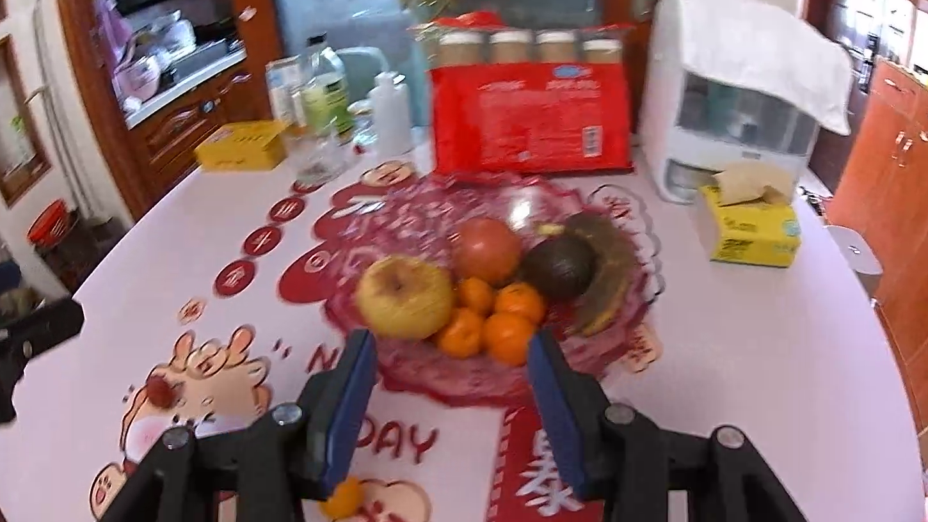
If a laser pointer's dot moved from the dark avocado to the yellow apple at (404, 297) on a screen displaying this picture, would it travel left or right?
left
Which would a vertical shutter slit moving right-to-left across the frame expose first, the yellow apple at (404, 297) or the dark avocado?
the dark avocado
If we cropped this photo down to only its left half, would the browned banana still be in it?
no
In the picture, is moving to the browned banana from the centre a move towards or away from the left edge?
away from
